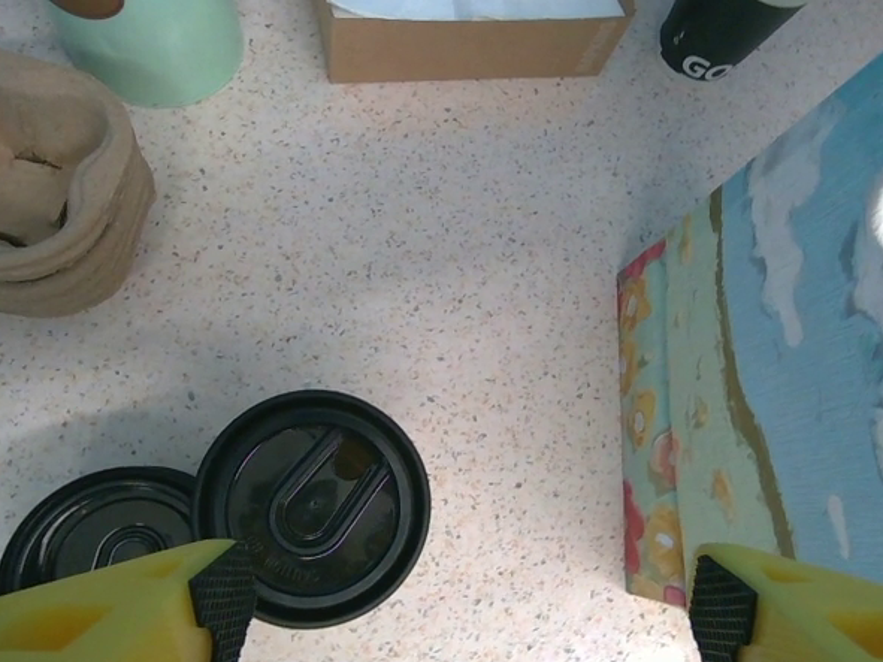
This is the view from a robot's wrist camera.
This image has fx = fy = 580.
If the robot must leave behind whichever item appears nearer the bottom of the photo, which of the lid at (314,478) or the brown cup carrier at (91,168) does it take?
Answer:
the brown cup carrier
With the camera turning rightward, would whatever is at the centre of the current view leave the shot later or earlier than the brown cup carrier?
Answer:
later
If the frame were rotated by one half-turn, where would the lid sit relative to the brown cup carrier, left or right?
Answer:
left
